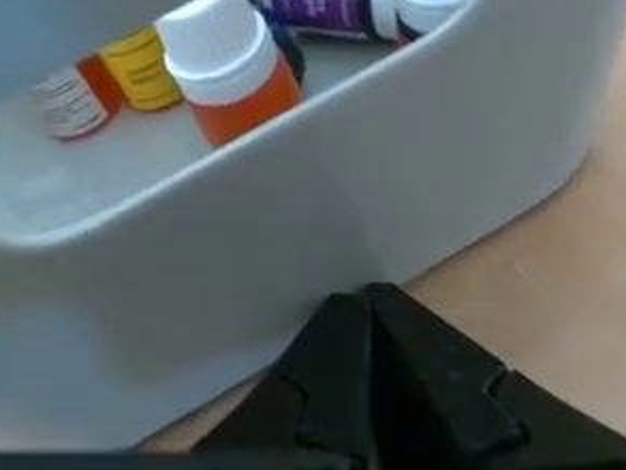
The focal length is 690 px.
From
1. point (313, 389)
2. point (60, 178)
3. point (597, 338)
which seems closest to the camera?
point (313, 389)

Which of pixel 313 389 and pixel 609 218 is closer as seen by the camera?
pixel 313 389

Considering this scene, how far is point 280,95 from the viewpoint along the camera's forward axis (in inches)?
4.91

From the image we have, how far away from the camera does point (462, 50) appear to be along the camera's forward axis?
7.8cm

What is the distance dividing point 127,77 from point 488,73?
0.09 m

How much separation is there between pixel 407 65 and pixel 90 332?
0.05 meters

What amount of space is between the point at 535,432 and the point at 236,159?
0.04 metres

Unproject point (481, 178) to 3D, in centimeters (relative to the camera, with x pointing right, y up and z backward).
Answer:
(2.4, 0.8, -10.0)

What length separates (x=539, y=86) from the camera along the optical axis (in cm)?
9.1

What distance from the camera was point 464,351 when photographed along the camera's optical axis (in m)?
0.08

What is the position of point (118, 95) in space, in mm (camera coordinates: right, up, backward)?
(-44, 32, -154)

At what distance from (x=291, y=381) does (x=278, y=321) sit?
31mm

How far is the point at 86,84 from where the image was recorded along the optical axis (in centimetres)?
14.8

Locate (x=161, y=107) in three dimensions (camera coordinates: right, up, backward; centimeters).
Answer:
(-3.4, 2.8, -15.2)

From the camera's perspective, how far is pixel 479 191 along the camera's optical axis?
0.10 meters

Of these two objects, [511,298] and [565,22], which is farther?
[511,298]

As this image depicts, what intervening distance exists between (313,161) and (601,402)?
0.167 ft

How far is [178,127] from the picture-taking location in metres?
0.15

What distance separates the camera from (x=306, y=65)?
5.75 inches

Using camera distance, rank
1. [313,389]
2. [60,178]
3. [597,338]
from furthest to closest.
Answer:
[60,178] → [597,338] → [313,389]

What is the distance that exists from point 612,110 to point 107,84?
0.10 meters

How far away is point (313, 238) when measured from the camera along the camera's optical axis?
3.61 inches

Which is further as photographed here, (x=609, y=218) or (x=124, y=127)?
(x=124, y=127)
